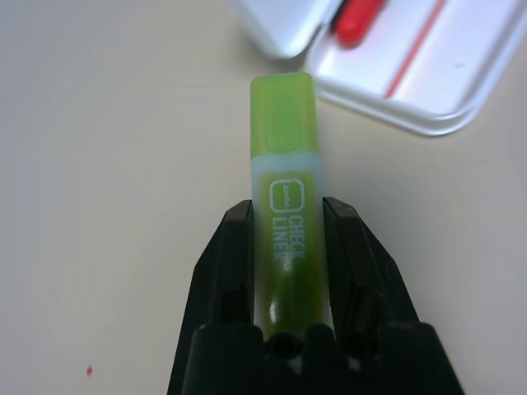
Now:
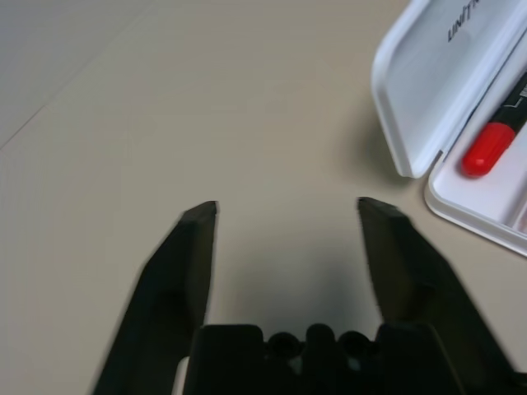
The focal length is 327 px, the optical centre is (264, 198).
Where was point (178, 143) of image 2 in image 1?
[87, 63]
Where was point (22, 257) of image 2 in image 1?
out of view
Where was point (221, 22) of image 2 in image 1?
out of view
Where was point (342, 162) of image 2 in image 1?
[234, 55]
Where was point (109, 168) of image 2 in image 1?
[31, 100]
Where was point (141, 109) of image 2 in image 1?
[52, 33]
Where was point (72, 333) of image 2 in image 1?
[17, 254]
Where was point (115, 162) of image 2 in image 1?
[35, 93]
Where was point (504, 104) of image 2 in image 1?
out of view
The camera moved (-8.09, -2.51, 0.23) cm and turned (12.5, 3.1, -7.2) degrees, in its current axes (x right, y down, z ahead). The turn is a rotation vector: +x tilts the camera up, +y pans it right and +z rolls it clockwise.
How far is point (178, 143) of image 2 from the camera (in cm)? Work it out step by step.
Same point in image 1: (87, 63)
Lens distortion: small
Without the rotation = (87, 63) rotated by (-12.5, -3.1, 7.2) degrees = (90, 117)
Parallax in x = 90 − 178 = -88 px
Pixels from centre = 90 − 264 = -174 px
Depth = (focal length × move right − pixels from centre × move ahead) / parallax = (327 × (-8.09) − (-174) × 0.23) / (-88) = (-2645.43 − (-40.02)) / (-88) = -2605.41 / (-88) = 29.6 cm
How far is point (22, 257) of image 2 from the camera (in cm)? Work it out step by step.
Same point in image 1: out of view, so can't triangulate
Estimated depth ≈ 27.8 cm
